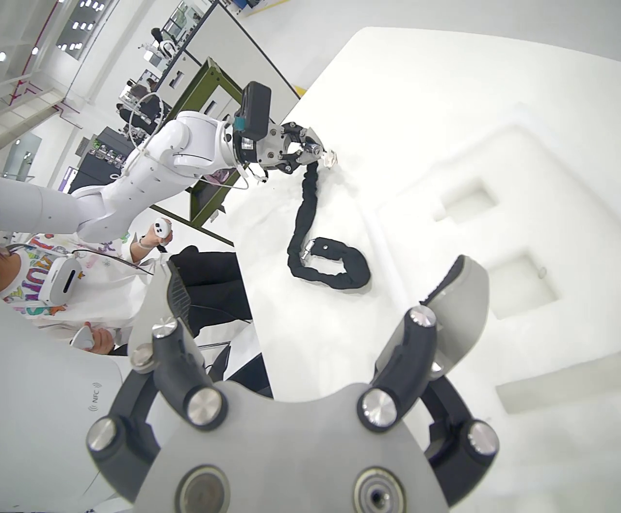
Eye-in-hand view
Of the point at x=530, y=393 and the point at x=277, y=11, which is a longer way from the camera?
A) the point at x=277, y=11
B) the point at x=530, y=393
A
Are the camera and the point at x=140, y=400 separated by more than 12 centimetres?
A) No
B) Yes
A
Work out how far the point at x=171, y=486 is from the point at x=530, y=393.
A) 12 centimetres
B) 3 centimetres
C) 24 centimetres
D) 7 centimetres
C
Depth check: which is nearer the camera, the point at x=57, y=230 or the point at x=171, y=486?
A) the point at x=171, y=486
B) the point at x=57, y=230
A
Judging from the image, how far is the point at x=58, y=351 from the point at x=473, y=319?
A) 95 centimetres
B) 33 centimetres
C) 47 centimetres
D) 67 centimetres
C
